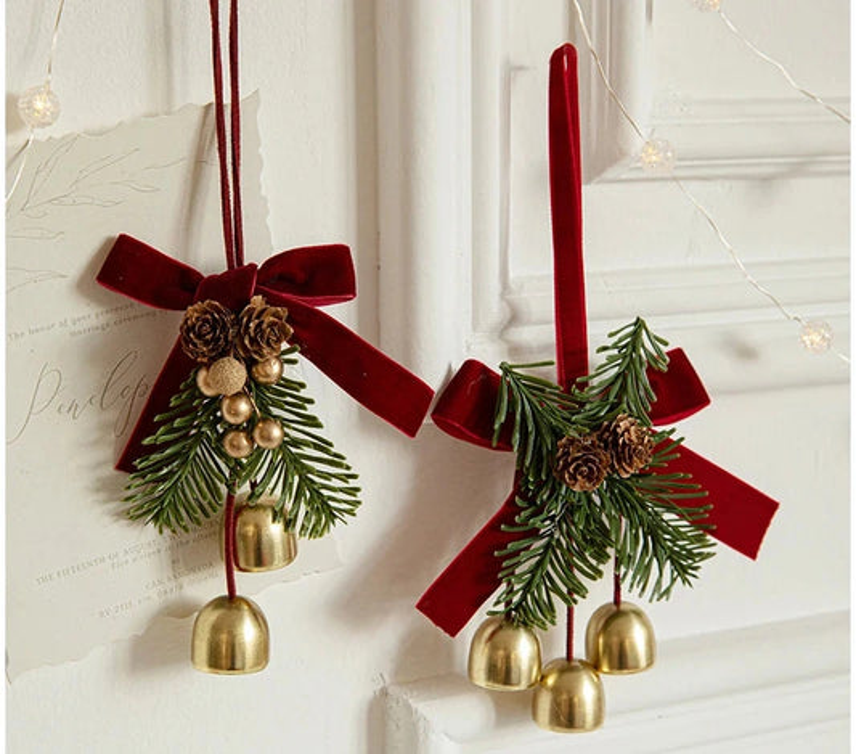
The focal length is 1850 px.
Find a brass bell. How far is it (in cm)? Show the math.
Pixel: (230, 637)
Endpoints: (203, 671), (257, 605)
Size in pixels = √((257 − 203)² + (671 − 605)²) = 85 px
True size ≈ 3.2 cm
Distance = focal length × true size ÷ size in pixels = 1850 × 3.2 ÷ 85 = 69.6 cm
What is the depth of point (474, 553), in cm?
72.7
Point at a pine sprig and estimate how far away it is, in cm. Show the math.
Pixel: (599, 512)
Endpoints: (580, 598), (615, 331)
Size in pixels = √((615 − 580)² + (598 − 331)²) = 269 px
True size ≈ 10.5 cm
Distance = focal length × true size ÷ size in pixels = 1850 × 10.5 ÷ 269 = 72.2 cm
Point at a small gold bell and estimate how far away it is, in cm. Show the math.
Pixel: (505, 656)
Endpoints: (472, 637), (537, 677)
Size in pixels = √((537 − 472)² + (677 − 637)²) = 76 px
True size ≈ 3.0 cm
Distance = focal length × true size ÷ size in pixels = 1850 × 3.0 ÷ 76 = 73.0 cm
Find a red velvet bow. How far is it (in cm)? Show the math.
Pixel: (570, 354)
Endpoints: (455, 634), (575, 50)
Size in pixels = √((575 − 455)² + (634 − 50)²) = 596 px
True size ≈ 23.4 cm
Distance = focal length × true size ÷ size in pixels = 1850 × 23.4 ÷ 596 = 72.6 cm
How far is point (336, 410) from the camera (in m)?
0.73
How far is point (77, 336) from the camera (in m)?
0.69
